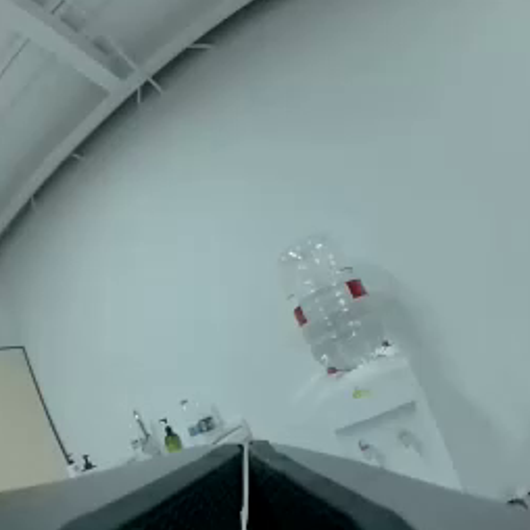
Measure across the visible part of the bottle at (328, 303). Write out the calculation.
Actual size ≈ 22.7 cm
Endpoints: (298, 319), (363, 286)
Size in the image = √((363 - 298)² + (319 - 286)²) = 73 px
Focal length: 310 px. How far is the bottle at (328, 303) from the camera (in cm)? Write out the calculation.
Distance from the camera = focal length × actual size / size in the image = 310 × 22.7 / 73 = 96.4 cm
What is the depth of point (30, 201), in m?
2.267
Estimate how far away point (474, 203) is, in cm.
101.0
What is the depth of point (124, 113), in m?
1.857
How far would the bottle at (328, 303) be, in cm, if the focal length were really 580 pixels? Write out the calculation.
Distance from the camera = focal length × actual size / size in the image = 580 × 22.7 / 73 = 180.4 cm
